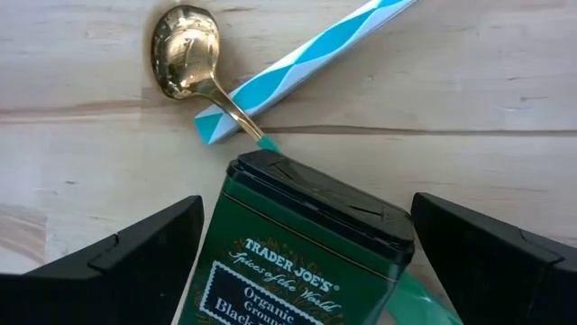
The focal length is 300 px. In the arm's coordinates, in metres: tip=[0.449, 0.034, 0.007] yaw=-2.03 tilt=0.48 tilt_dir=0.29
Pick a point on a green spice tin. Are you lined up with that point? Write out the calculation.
Green spice tin: at (302, 248)
Going straight down, the gripper lands at: (315, 211)
Error right in the image ≈ 0.004 m
Error up in the image ≈ -0.005 m
Image right, in the arm's axes = (cos(yaw), sin(yaw)) = (cos(-2.03), sin(-2.03)) = (-0.443, -0.896)
Image up, in the arm's axes = (-sin(yaw), cos(yaw)) = (0.896, -0.443)
Move = error right × image right + error up × image up = 0.004 × (-0.443, -0.896) + (-0.005) × (0.896, -0.443) = (-0.006, -0.001) m
New position = tip + move = (0.449, 0.034) + (-0.006, -0.001) = (0.443, 0.033) m
Distance to move = √((-0.006)² + (-0.001)²) = 0.006 m
Lined up (within 0.02 m)? 0.006 < 0.02, so yes
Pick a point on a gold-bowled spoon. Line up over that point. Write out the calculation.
Gold-bowled spoon: at (185, 50)
Going straight down, the gripper lands at: (315, 211)
Error right in the image ≈ -0.057 m
Error up in the image ≈ 0.066 m
Image right, in the arm's axes = (cos(yaw), sin(yaw)) = (cos(-2.03), sin(-2.03)) = (-0.443, -0.896)
Image up, in the arm's axes = (-sin(yaw), cos(yaw)) = (0.896, -0.443)
Move = error right × image right + error up × image up = -0.057 × (-0.443, -0.896) + 0.066 × (0.896, -0.443) = (0.084, 0.022) m
New position = tip + move = (0.449, 0.034) + (0.084, 0.022) = (0.533, 0.056) m
Distance to move = √(0.084² + 0.022²) = 0.087 m
Already lined up (within 0.02 m)? 0.087 ≥ 0.02, so no
